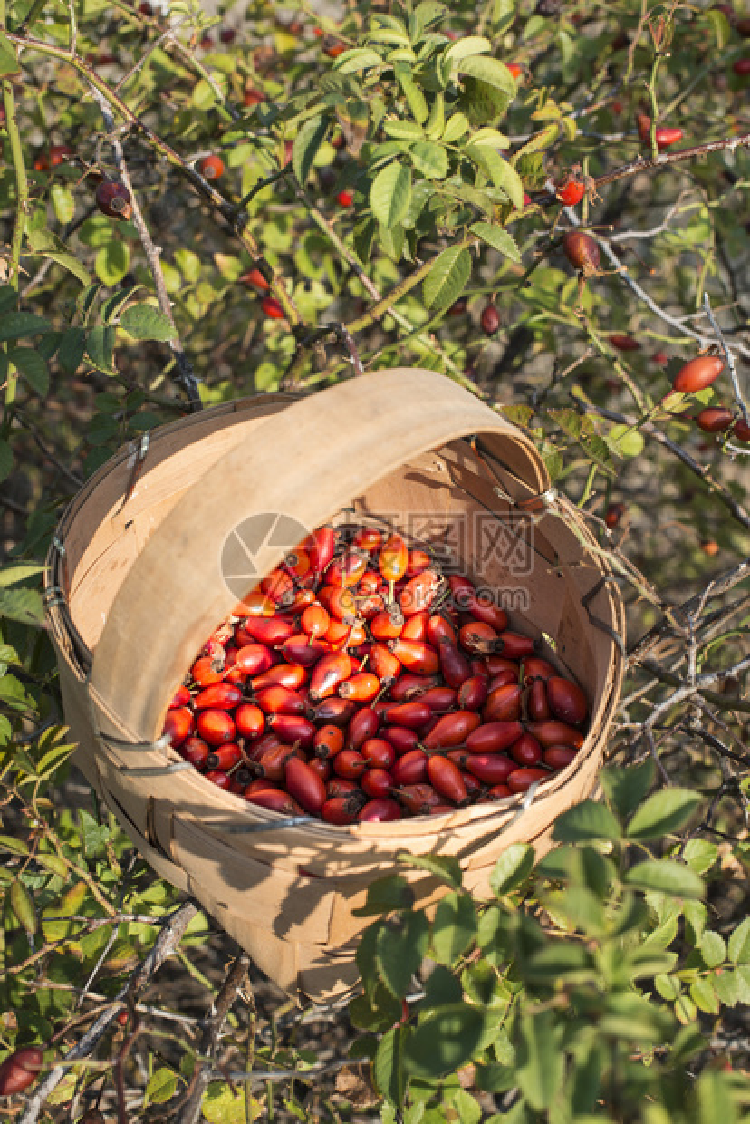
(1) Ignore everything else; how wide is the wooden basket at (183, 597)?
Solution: Probably around 24.9 centimetres.
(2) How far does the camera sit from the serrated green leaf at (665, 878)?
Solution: Around 40.4 centimetres.
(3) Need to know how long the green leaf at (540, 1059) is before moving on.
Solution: It's 3.0 centimetres long.
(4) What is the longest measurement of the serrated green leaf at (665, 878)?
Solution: Approximately 2.7 centimetres.
